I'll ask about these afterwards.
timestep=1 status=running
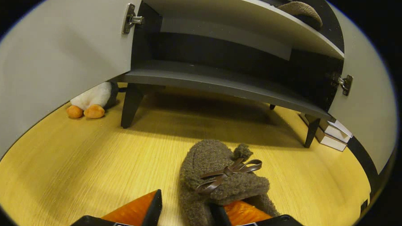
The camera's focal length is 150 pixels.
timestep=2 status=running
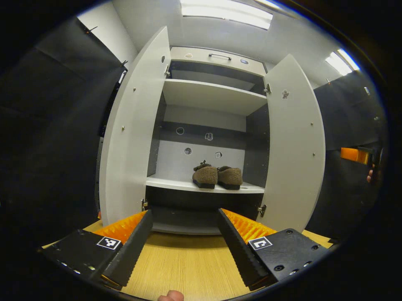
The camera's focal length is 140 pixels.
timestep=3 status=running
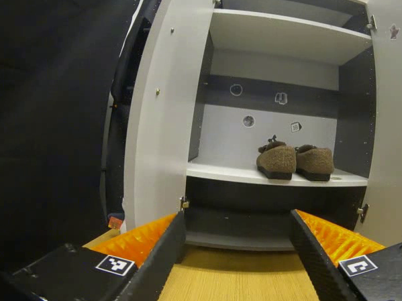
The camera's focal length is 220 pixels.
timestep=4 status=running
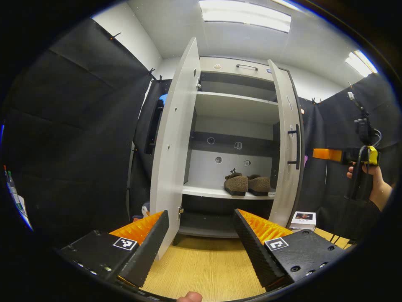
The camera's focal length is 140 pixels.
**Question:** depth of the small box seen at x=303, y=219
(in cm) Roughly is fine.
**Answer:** 52 centimeters.

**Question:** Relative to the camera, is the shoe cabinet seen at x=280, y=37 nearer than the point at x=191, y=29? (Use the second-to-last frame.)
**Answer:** No.

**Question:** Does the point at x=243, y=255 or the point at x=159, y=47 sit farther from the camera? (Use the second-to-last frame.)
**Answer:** The point at x=243, y=255.

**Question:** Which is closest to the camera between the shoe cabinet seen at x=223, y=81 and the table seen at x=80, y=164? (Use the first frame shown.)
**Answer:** The table.

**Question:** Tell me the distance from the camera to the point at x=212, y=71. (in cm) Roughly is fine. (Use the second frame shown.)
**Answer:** 57 centimeters.

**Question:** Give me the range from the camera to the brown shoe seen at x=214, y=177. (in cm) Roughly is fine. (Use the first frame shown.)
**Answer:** 12 centimeters.

